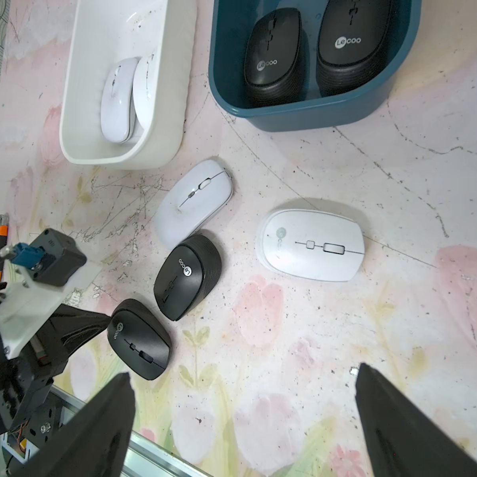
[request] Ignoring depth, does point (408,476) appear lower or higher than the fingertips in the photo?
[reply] Lower
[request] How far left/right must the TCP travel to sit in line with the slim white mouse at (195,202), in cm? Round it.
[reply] Left by 5 centimeters
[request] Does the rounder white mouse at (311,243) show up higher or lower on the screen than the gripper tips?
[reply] Higher
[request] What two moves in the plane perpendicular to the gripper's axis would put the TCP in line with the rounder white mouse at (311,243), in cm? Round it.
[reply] Right by 6 centimeters, then down by 2 centimeters
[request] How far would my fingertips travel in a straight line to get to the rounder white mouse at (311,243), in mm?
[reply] 151 millimeters
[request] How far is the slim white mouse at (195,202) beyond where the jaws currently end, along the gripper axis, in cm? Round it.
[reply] 21 centimeters
